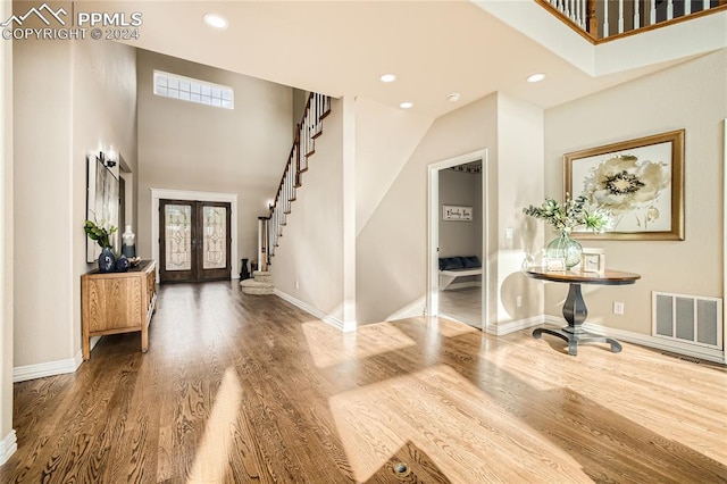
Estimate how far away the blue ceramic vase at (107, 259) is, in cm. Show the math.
Edge pixels: (106, 246), (106, 273)
Actual span ≈ 24.1 cm
Span in pixels = 273 − 246 = 27 px
Focal length ≈ 320 px
Distance from the camera = focal length × actual span / span in pixels = 320 × 24.1 / 27 = 285.6 cm
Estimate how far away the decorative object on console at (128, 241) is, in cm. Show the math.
Edge pixels: (128, 224), (128, 258)
Actual span ≈ 39.3 cm
Span in pixels = 258 − 224 = 34 px
Distance from the camera = focal length × actual span / span in pixels = 320 × 39.3 / 34 = 369.9 cm
